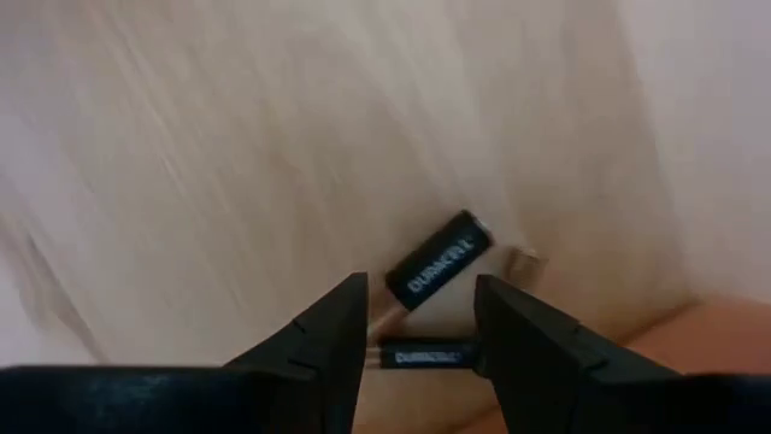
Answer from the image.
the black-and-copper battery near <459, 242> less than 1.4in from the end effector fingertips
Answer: yes
